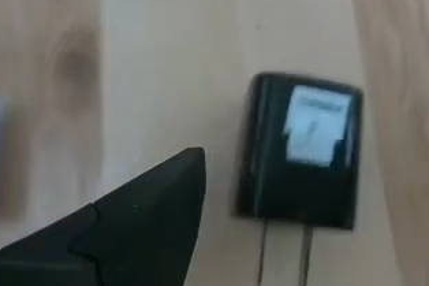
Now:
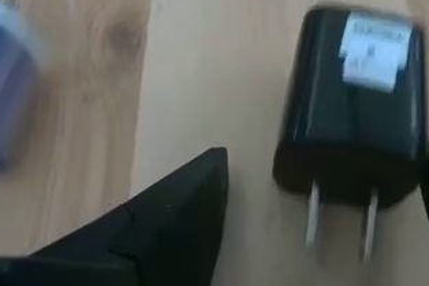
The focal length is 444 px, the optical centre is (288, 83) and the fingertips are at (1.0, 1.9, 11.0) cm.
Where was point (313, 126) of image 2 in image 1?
[261, 205]
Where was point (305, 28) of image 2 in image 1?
[253, 93]
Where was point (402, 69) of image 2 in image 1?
[339, 141]
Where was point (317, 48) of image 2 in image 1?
[264, 120]
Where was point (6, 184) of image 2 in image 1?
out of view
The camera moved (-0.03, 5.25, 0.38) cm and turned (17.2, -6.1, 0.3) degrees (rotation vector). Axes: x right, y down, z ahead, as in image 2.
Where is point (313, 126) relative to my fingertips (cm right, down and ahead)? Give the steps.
Same point in image 1: (261, 205)
Lens distortion: small
Corrected for the turn = (261, 205) rotated by (-17.2, 6.1, -0.3) degrees = (309, 367)
Shift in y = 367 − 126 = 241 px
Pixels from centre = 367 − 83 = 284 px
Depth = (focal length × move down − pixels from centre × move ahead) ÷ shift = (444 × 5.25 − 284 × 0.38) ÷ 241 = (2331 − 107.92) ÷ 241 = 2223.08 ÷ 241 = 9.2 cm
Right of the camera = (x − centre x) × depth ÷ focal length = (313 − 288) × 9.2 ÷ 444 = 0.5 cm
Down from the camera = (y − centre y) × depth ÷ focal length = (126 − 83) × 9.2 ÷ 444 = 0.9 cm
From the fingertips = (right, down, depth) − fingertips = (0.5, 0.9, 9.2) − (1.0, 1.9, 11.0) = (-0.5, -1.0, -1.8) cm
Would closing now pinch that exact spot? maybe
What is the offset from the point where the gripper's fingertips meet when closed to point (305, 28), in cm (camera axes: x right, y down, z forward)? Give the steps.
Same point in image 1: (253, 93)
Lens distortion: small
Corrected for the turn = (253, 93) rotated by (-17.2, 6.1, -0.3) degrees = (301, 231)
Shift in y = 231 − 28 = 203 px
Pixels from centre = 231 − 83 = 148 px
Depth = (focal length × move down − pixels from centre × move ahead) ÷ shift = (444 × 5.25 − 148 × 0.38) ÷ 203 = (2331 − 56.24) ÷ 203 = 2274.76 ÷ 203 = 11.2 cm
Right of the camera = (x − centre x) × depth ÷ focal length = (305 − 288) × 11.2 ÷ 444 = 0.4 cm
Down from the camera = (y − centre y) × depth ÷ focal length = (28 − 83) × 11.2 ÷ 444 = -1.4 cm
From the fingertips = (right, down, depth) − fingertips = (0.4, -1.4, 11.2) − (1.0, 1.9, 11.0) = (-0.6, -3.3, 0.2) cm
Would closing now pinch that exact spot? no
